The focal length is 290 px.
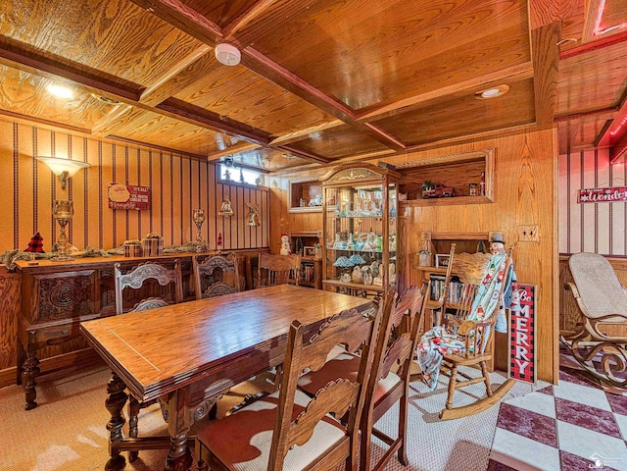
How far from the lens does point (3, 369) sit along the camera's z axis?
8.16ft

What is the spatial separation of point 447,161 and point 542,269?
138 centimetres

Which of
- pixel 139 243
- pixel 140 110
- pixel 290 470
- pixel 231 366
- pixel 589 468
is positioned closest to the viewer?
pixel 290 470

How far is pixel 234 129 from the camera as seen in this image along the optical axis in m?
2.77

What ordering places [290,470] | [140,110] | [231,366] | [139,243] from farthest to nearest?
[139,243] > [140,110] > [231,366] > [290,470]

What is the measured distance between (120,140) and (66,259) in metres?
1.32

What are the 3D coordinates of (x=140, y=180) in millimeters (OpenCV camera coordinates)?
(-1967, -630, 3340)

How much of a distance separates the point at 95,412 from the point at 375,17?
3122 mm

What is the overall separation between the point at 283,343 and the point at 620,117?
321 centimetres

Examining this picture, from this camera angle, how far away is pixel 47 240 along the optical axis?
2.77 m

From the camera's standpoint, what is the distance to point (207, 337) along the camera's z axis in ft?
4.87

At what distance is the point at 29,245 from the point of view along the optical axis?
2539mm

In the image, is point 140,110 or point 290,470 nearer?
point 290,470

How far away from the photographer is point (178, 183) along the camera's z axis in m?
3.68

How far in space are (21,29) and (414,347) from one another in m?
2.61

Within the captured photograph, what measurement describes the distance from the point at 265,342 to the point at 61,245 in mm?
2436

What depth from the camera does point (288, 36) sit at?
147 centimetres

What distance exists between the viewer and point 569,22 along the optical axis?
1359mm

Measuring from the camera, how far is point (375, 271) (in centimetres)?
353

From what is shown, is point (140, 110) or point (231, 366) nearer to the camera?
point (231, 366)

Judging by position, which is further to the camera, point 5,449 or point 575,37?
point 5,449

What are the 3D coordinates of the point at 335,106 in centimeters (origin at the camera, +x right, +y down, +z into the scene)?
(17, -98, 224)

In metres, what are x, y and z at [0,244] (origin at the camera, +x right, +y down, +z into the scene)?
(-2.71, 0.08, 2.54)
